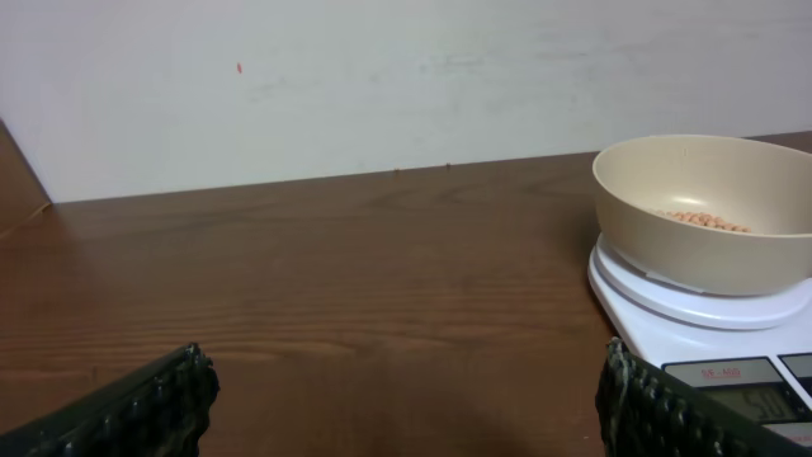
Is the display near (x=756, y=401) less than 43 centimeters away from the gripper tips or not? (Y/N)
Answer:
Y
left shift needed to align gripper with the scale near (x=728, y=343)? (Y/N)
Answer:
N
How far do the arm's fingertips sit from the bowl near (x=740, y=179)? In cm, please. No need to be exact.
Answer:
~38 centimeters
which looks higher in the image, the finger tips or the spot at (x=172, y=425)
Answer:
the finger tips
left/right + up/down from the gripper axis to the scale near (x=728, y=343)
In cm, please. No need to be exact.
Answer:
right: 21 centimeters, then down: 11 centimeters
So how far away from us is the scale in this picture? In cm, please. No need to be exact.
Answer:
~26 centimeters
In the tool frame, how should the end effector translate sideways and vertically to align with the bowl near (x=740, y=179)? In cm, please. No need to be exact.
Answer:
right: 28 centimeters, then down: 4 centimeters
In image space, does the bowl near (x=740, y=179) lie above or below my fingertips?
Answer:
above
